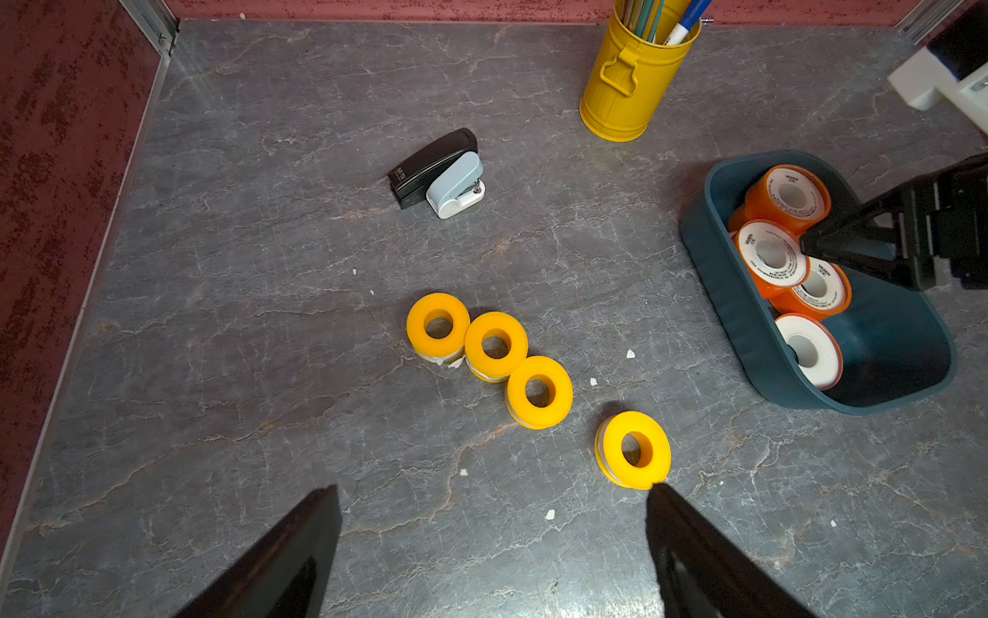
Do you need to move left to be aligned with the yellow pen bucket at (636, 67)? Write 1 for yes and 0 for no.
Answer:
0
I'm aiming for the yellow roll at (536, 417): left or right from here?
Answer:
right
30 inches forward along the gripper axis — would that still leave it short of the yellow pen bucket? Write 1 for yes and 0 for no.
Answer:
0
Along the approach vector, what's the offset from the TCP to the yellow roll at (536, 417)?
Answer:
6.3 inches
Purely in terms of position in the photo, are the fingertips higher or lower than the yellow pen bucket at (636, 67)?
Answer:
lower
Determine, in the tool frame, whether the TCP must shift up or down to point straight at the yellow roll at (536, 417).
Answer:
down
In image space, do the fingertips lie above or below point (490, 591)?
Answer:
above
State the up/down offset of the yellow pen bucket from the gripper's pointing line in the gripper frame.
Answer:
5.2 inches up
